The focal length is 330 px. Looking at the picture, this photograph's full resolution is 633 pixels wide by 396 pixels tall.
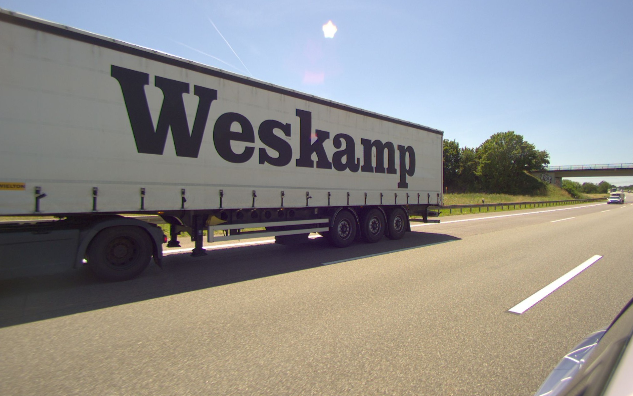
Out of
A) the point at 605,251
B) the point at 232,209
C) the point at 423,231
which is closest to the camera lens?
the point at 232,209

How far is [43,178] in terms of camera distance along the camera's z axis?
16.1 feet

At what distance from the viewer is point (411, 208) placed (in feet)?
38.7

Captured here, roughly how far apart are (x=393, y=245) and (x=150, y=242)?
643 centimetres

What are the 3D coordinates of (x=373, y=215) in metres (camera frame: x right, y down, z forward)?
(1.79, 0.52, 10.41)

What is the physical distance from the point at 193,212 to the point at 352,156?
498 cm

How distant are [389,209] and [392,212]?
39 centimetres

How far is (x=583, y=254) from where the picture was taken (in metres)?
8.28

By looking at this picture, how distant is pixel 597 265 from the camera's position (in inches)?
278

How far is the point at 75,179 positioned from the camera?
5.18 meters

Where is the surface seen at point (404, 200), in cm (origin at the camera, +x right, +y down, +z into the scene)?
(303, 6, 1140)

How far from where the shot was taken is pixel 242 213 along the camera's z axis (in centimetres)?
814

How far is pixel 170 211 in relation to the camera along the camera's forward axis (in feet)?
21.7

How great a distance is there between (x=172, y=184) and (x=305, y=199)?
3.35m

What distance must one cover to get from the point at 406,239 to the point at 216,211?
21.5 ft

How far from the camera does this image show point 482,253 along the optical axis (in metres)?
8.46

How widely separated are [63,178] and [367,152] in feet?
24.8

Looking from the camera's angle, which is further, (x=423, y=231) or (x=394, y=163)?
(x=423, y=231)

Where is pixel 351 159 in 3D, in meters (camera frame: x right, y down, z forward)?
(1.02, -1.08, 9.65)

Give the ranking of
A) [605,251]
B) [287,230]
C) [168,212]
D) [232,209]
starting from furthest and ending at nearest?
[605,251]
[287,230]
[232,209]
[168,212]

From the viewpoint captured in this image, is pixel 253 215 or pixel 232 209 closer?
pixel 232 209

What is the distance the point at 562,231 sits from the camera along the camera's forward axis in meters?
13.6
